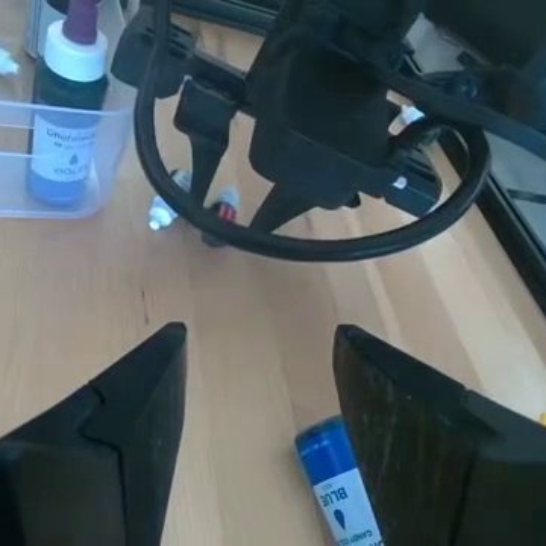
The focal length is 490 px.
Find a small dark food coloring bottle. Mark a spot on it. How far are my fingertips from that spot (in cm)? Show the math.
Where the fingertips would meet: pixel (265, 356), depth ~ 10.9 cm
Small dark food coloring bottle: pixel (70, 75), depth ~ 21.9 cm
Ahead = object depth - fingertip depth = 21.9 - 10.9 = 11.0 cm
Right of the fingertips ~ -7.7 cm
Down from the fingertips ~ -10.8 cm
Straight-line distance = sqrt(ahead**2 + right**2 + down**2) = sqrt(11.0**2 + (-7.7)**2 + (-10.8)**2) = 17.2 cm
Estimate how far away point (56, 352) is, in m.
0.231
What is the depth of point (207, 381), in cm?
24.7
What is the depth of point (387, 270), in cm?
34.7
